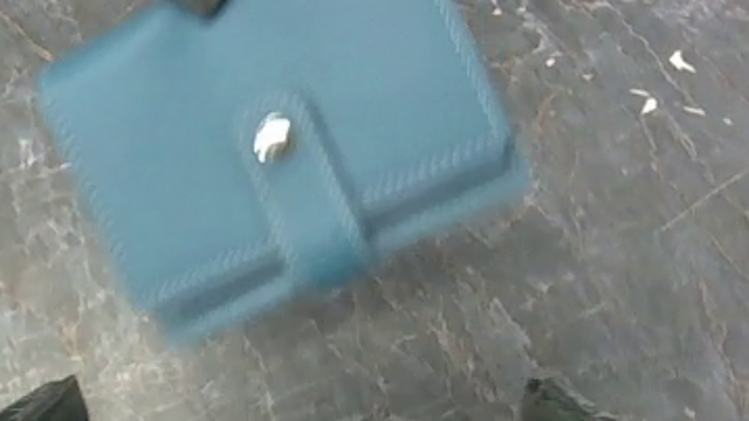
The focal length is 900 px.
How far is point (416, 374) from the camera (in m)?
0.320
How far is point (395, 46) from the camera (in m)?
0.219
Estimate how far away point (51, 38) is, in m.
0.373
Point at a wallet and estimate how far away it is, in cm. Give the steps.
Position in the image: (280, 132)
Opposite edges: (93, 216), (467, 36)
Span in pixels = √((467 - 93)² + (216 - 36)²) = 415 px
Actual span ≈ 10.3 cm
Depth = focal length · actual span / span in pixels = 900 · 10.3 / 415 = 22.3 cm
